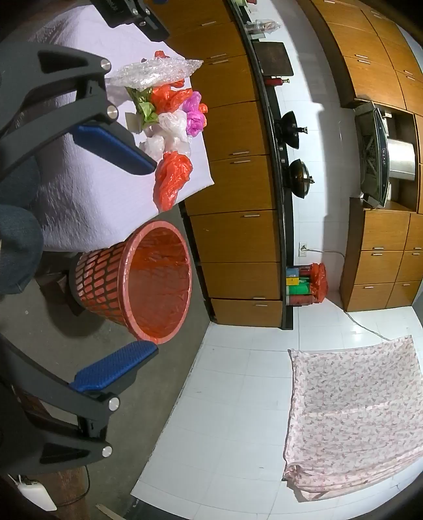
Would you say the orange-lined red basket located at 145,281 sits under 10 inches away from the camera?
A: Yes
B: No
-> B
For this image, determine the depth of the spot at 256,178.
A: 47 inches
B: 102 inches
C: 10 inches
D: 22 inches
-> A
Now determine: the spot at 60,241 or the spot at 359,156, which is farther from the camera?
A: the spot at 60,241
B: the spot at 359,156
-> B
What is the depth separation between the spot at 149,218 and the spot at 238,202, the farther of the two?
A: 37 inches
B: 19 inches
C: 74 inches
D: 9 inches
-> A
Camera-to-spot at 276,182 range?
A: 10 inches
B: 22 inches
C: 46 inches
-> C
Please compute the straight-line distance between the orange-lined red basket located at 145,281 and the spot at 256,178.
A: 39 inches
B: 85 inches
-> A
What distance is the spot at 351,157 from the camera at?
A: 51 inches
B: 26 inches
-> A
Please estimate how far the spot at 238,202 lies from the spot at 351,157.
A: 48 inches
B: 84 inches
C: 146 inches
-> A
